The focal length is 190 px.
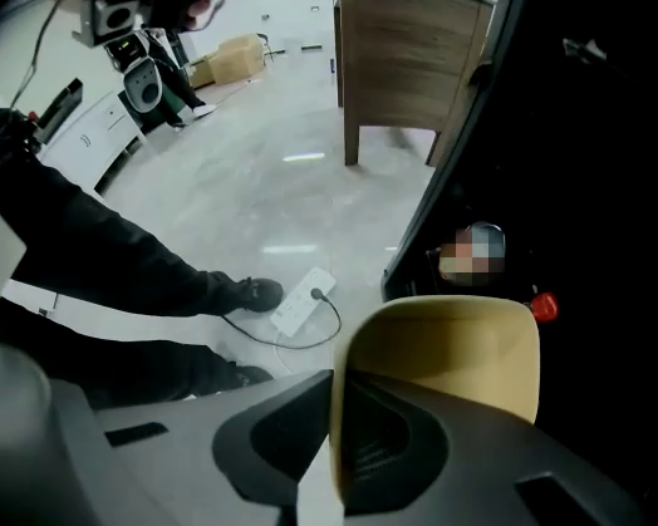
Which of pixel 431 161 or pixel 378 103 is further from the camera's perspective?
pixel 431 161

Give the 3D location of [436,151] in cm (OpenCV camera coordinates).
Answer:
(49.6, -53.3, 75.0)

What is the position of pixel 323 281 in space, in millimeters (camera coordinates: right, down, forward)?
(-18, 60, 601)

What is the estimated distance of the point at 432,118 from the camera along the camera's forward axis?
612 mm

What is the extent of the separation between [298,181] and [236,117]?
1.076 meters

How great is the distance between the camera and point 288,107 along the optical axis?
1.212m

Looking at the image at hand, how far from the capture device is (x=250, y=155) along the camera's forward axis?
95.3 centimetres

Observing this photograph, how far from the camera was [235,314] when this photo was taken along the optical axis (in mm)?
588

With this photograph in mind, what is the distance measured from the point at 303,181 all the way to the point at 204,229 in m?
0.485

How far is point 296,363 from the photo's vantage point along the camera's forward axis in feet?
1.691

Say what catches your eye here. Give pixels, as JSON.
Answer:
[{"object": "yellow container", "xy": [442, 350]}]

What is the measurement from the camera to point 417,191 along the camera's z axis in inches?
30.00

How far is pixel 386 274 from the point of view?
0.500 meters

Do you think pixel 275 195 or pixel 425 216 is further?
pixel 275 195

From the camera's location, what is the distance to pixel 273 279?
0.630 metres

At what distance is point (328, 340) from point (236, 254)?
461 millimetres

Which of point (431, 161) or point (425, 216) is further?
point (431, 161)

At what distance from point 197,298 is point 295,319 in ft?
0.908
